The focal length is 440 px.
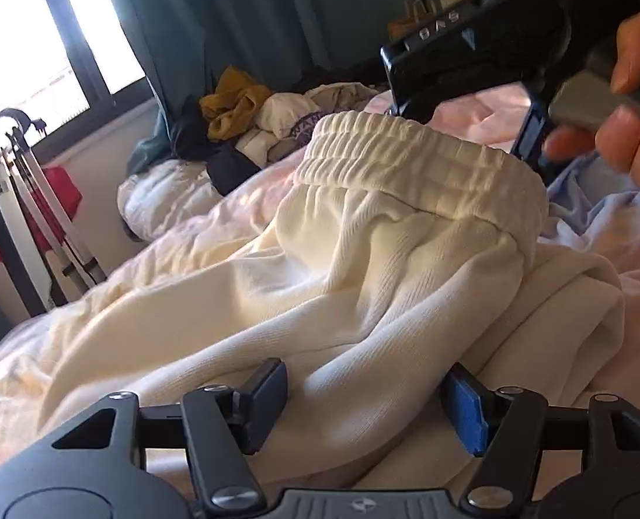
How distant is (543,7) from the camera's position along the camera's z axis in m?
0.15

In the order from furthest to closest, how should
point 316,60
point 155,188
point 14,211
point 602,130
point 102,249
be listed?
point 316,60 > point 102,249 > point 155,188 > point 14,211 > point 602,130

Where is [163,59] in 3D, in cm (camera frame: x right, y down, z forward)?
(-55.7, -69.1, 133.0)

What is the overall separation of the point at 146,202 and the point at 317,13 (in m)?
1.13

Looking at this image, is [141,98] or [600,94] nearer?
[600,94]

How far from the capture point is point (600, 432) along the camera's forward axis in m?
0.07

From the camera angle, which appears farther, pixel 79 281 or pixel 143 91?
pixel 143 91

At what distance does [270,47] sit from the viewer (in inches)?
62.48

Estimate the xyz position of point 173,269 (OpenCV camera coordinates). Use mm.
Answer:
(-174, 12, 496)

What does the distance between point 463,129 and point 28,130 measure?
1.10 metres

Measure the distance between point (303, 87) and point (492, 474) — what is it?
1508 mm

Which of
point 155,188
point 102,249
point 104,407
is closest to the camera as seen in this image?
point 104,407

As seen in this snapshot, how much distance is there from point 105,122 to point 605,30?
5.581ft

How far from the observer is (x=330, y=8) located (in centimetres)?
166.6

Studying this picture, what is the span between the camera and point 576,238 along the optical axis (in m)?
0.26

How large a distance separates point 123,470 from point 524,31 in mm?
210

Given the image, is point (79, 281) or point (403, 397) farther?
point (79, 281)

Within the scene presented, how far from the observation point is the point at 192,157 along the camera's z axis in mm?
1241

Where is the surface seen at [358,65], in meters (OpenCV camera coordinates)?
(0.153, -0.838, 1.743)

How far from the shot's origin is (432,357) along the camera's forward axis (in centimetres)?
12.4

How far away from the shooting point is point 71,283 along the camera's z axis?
120.2 centimetres

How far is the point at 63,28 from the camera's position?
1.34 m

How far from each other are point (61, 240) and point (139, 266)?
2.901ft
